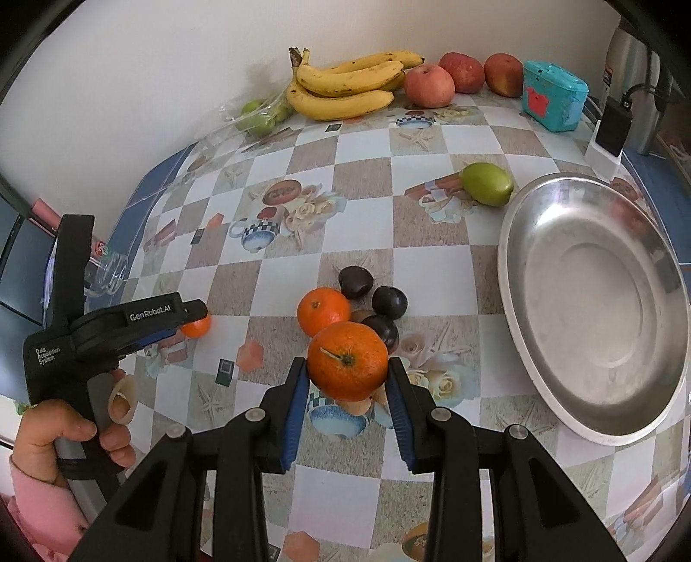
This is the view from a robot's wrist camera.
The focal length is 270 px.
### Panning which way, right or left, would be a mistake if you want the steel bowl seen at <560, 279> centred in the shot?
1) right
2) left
2

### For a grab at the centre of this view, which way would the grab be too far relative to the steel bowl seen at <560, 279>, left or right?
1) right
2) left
2

